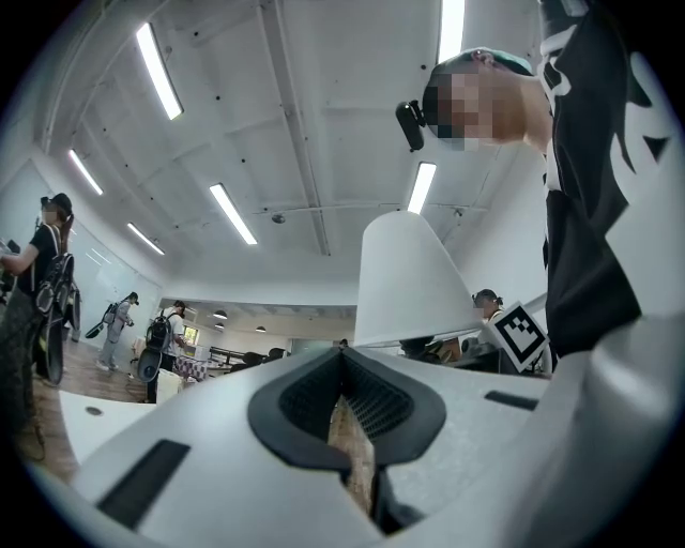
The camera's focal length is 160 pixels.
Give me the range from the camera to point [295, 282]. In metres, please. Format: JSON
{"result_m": 3.47}
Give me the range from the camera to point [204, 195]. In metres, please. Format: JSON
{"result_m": 2.33}
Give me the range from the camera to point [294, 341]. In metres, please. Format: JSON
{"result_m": 4.95}
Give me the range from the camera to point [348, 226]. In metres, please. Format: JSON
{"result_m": 3.02}
